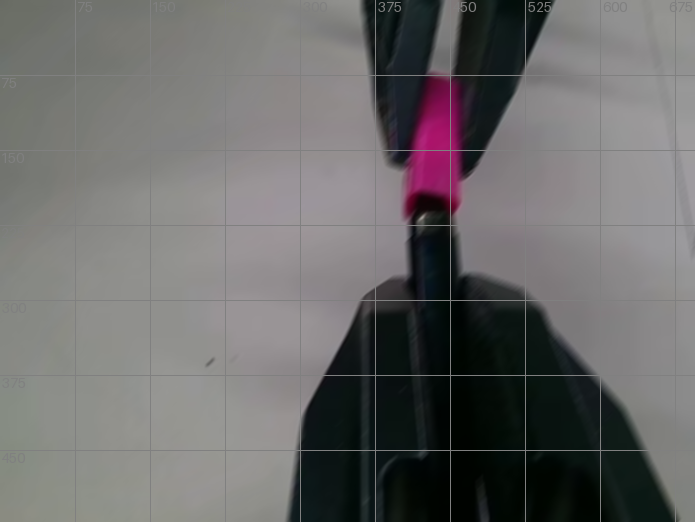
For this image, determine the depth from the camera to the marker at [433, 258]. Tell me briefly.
9.2 centimeters from the camera.

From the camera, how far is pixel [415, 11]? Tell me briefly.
About 10.4 centimeters from the camera.

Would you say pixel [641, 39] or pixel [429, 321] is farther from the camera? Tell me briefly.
Probably pixel [641, 39].

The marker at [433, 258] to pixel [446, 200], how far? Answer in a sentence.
My estimate is 1.3 centimeters.

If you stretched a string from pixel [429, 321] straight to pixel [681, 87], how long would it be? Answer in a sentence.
The distance is about 27.4 centimeters.

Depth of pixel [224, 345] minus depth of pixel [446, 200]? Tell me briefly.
About 9.6 centimeters further away.

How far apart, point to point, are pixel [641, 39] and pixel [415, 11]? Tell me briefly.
Looks like 24.3 centimeters.

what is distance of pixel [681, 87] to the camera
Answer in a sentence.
It's roughly 28.2 centimeters from the lens.

